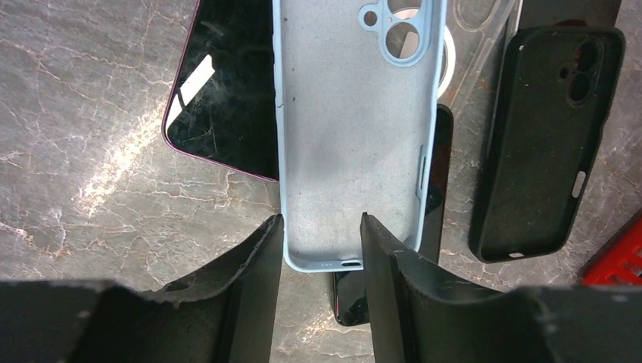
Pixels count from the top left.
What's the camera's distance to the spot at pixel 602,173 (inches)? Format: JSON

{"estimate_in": 9.6}

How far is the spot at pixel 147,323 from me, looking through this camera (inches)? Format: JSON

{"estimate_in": 1.6}

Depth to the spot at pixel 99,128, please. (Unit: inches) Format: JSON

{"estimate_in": 6.2}

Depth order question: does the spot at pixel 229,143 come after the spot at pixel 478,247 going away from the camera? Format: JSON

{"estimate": false}

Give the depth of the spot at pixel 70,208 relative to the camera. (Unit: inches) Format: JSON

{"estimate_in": 6.5}

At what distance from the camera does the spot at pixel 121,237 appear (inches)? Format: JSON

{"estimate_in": 6.9}

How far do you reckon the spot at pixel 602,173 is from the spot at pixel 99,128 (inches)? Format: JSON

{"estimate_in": 13.0}

